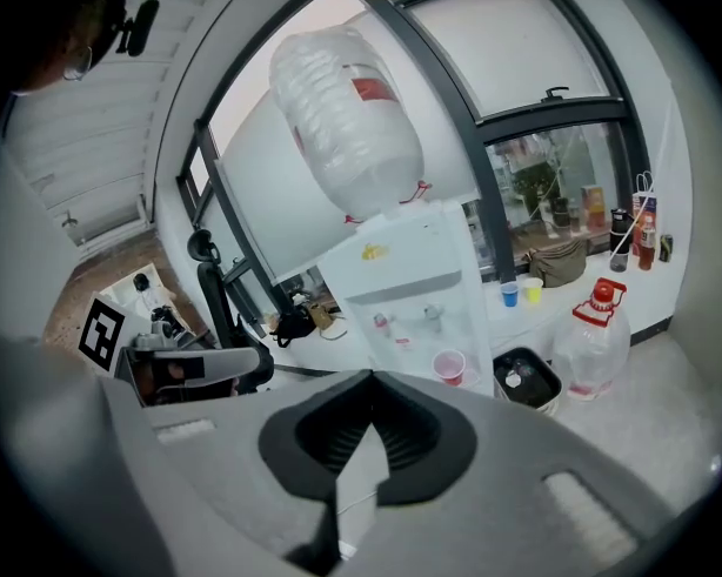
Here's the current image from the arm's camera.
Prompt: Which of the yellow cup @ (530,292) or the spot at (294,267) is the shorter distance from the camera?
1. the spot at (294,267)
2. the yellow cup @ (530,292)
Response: 2. the yellow cup @ (530,292)

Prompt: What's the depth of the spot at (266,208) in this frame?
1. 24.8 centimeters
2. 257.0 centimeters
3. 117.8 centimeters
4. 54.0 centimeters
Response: 3. 117.8 centimeters

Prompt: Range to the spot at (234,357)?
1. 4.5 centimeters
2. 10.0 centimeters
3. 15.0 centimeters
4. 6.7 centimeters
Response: 3. 15.0 centimeters

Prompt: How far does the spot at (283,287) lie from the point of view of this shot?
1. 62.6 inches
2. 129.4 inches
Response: 1. 62.6 inches

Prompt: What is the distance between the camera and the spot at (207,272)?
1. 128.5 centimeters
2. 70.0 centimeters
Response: 2. 70.0 centimeters

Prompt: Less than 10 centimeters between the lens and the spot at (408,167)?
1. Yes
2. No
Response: 2. No

